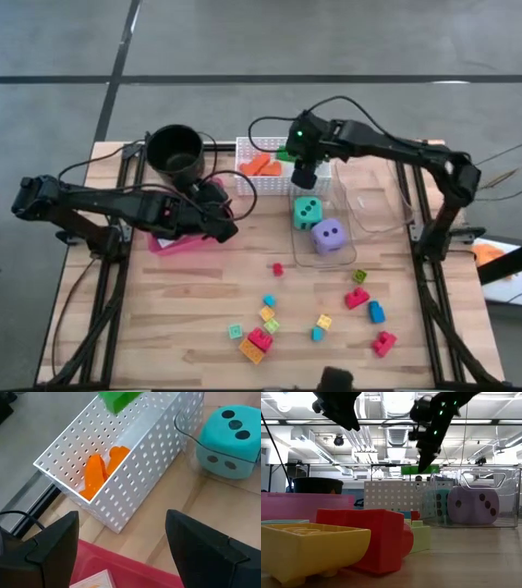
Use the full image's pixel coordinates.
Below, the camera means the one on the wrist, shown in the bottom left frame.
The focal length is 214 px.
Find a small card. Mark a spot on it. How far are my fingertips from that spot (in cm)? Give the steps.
Where the fingertips would meet: at (124, 518), depth ≈ 11.0 cm
Small card: at (93, 585), depth ≈ 30.9 cm
Forward = object depth - fingertip depth = 30.9 - 11.0 = 19.9 cm
Right of the fingertips ≈ -2.7 cm
Down from the fingertips ≈ 13.2 cm
Straight-line distance = sqrt(forward^2 + right^2 + down^2) = sqrt(19.9^2 + (-2.7)^2 + 13.2^2) = 24.0 cm
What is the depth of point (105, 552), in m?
0.33
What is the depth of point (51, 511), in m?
0.44
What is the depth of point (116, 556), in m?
0.32
